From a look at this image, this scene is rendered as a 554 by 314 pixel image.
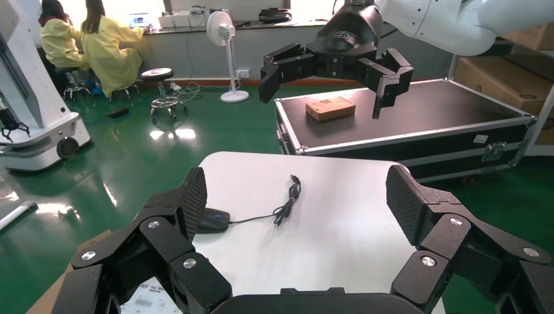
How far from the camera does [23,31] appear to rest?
6.703 ft

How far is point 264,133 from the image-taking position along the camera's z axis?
2.886 m

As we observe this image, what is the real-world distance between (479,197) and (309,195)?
170.1 cm

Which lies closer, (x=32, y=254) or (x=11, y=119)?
(x=32, y=254)

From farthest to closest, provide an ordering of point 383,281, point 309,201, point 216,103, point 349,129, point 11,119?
1. point 216,103
2. point 11,119
3. point 349,129
4. point 309,201
5. point 383,281

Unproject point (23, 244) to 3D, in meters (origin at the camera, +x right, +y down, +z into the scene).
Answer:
(-1.546, 0.509, 1.712)

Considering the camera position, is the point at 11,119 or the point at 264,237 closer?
the point at 264,237

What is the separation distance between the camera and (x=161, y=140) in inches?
108.71

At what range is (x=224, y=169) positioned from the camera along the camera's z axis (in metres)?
0.798

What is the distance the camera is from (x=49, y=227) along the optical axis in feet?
5.984

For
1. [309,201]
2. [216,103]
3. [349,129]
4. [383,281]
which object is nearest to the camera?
[383,281]

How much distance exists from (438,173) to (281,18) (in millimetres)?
2669

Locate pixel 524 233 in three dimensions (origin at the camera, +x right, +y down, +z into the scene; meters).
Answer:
(1.407, 0.413, 1.603)

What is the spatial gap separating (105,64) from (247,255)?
3.682 metres

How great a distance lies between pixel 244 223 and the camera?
630 mm

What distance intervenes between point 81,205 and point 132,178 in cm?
38.7

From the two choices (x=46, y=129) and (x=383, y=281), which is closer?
(x=383, y=281)

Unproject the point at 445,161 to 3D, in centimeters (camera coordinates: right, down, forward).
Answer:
(97.3, 0.8, 163.4)

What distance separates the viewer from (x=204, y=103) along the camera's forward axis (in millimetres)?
3497

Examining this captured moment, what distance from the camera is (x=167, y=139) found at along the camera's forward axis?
2760mm

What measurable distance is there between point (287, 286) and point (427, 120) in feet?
4.867

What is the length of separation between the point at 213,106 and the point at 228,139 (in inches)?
33.20

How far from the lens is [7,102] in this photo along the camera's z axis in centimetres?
214.2
